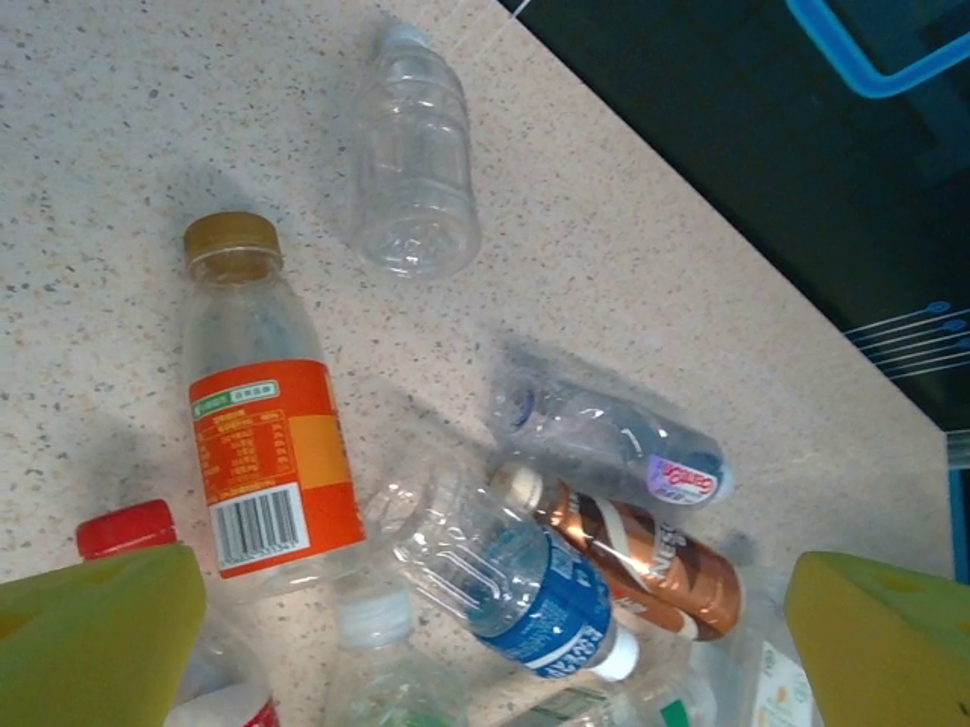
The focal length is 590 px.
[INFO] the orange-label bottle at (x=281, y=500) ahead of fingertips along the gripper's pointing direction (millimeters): 99
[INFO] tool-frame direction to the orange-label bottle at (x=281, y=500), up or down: down
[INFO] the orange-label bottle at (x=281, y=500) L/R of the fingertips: left
